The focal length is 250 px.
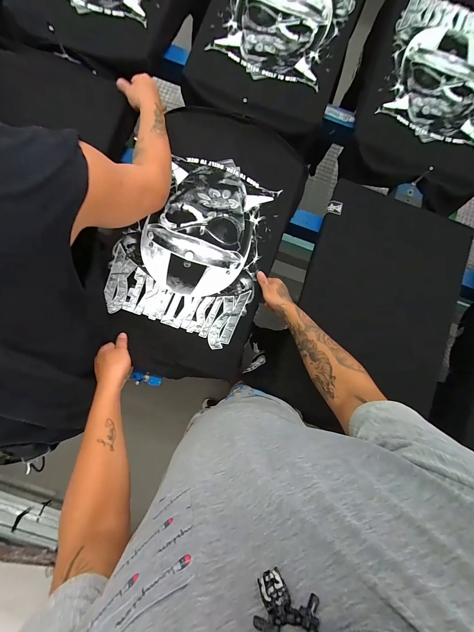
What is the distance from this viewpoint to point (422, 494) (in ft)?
0.656

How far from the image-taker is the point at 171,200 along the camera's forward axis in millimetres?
651

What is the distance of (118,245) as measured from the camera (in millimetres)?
630

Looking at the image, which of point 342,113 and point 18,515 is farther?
point 18,515

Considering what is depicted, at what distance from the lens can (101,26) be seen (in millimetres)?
688

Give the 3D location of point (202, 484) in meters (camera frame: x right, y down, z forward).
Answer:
(-0.040, 0.192, 0.285)

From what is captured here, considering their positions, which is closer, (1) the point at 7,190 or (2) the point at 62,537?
(1) the point at 7,190

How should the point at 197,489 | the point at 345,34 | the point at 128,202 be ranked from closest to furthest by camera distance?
the point at 197,489 < the point at 128,202 < the point at 345,34

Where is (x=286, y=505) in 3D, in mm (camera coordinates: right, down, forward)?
(42, 163, 215)

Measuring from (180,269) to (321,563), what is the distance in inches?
22.93

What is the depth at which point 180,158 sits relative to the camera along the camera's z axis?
0.660m

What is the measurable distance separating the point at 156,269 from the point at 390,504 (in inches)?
23.86

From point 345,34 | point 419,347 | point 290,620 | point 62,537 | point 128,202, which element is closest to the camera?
point 290,620

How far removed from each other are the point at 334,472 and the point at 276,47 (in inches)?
40.46

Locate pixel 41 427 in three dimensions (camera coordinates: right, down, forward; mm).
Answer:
(-407, 232, 519)

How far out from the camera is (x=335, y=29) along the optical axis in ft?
2.380

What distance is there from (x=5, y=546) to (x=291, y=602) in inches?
67.88

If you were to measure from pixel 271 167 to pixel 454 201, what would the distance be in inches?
21.32

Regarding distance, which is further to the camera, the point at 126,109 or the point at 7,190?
the point at 126,109

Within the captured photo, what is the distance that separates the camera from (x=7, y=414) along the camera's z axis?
459 mm

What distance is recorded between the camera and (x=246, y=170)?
0.679 meters

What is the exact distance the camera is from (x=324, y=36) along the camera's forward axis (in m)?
0.725

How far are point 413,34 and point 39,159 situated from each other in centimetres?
108.6
